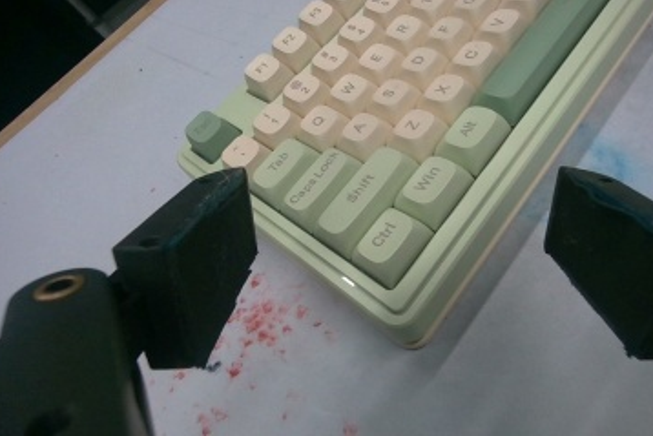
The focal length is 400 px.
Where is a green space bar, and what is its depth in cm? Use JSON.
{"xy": [522, 75], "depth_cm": 13.8}
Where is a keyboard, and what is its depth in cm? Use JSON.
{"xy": [396, 123], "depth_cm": 14.9}
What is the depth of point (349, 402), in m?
0.130
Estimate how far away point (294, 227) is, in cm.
14.2
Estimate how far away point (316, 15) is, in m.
0.186
